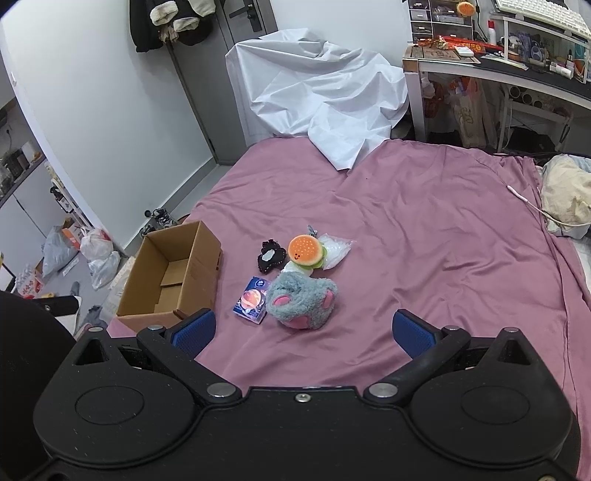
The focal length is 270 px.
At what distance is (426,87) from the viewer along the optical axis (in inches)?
28.32

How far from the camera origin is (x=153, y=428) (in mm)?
39

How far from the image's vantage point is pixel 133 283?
0.463 metres

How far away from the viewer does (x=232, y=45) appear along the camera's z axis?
114.0 centimetres

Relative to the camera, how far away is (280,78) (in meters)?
0.856

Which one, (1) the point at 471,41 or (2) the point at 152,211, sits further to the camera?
(2) the point at 152,211

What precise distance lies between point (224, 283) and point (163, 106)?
1449mm

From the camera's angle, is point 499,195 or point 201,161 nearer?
point 499,195

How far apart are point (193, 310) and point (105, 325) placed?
40.99 inches

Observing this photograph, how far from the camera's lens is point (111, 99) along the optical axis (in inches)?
42.15

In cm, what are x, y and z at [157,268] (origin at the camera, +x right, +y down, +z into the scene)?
(-31.8, 5.3, 54.4)

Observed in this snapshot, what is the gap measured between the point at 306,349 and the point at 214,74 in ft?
5.131

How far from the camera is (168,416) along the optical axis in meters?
0.043

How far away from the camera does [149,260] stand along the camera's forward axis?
1.718ft

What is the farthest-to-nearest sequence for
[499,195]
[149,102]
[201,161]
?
1. [201,161]
2. [149,102]
3. [499,195]

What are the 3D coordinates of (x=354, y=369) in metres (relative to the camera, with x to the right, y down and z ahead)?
(0.069, 0.166, 0.335)

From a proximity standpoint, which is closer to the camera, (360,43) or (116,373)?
(116,373)

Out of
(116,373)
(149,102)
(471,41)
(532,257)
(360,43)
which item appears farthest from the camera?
(149,102)

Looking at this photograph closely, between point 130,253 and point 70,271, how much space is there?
0.730 meters

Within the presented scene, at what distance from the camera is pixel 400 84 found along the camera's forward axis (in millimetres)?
688

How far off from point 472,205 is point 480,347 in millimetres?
513

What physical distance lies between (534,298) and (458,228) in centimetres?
19.7

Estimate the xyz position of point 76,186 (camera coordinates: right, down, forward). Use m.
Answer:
(-1.164, -0.296, 1.042)
